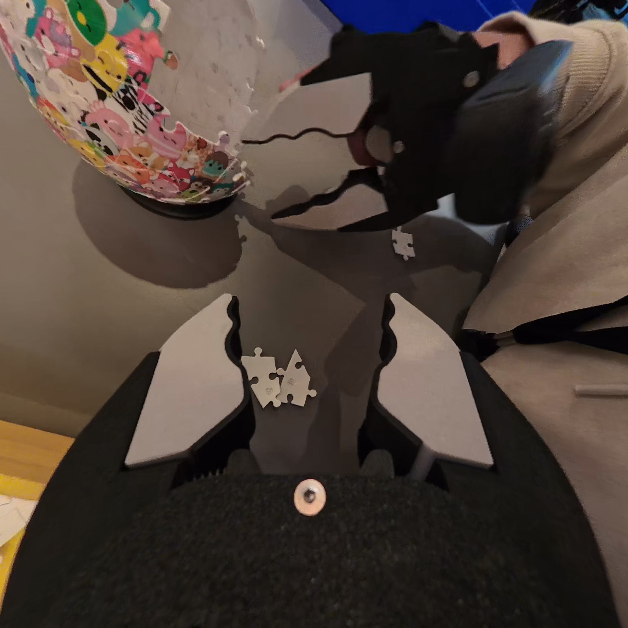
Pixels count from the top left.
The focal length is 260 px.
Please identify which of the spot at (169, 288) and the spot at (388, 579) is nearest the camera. spot at (388, 579)
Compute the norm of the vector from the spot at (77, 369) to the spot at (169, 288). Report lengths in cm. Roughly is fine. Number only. 7
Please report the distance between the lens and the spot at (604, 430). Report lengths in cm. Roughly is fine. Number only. 16
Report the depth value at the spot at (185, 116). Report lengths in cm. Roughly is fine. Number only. 19
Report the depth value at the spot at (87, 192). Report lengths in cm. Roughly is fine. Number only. 18
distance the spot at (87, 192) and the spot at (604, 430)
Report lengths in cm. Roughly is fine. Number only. 37
